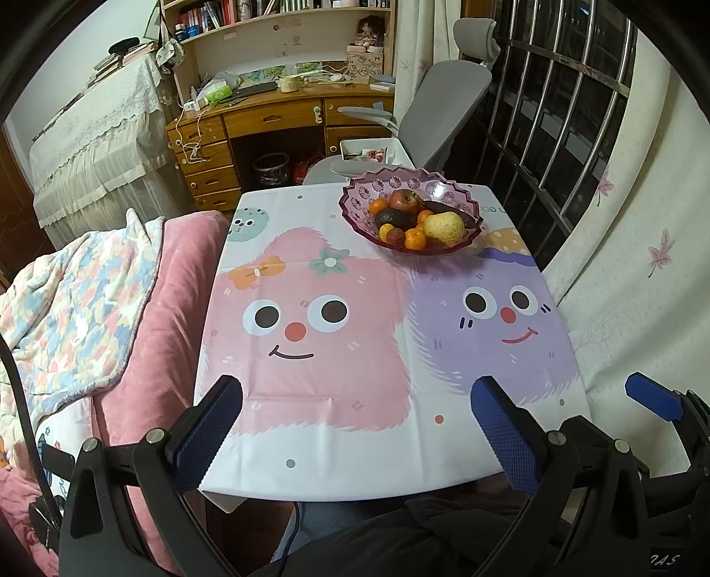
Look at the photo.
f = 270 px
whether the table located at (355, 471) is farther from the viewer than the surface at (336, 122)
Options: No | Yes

No

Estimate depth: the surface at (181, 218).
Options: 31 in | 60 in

31 in

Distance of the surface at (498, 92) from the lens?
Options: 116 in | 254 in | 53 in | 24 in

24 in

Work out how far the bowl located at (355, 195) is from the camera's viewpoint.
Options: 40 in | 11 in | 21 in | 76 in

21 in

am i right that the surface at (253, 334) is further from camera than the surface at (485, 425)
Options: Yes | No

Yes

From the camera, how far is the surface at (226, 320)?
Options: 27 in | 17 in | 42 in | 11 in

17 in

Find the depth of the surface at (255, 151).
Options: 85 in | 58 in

58 in

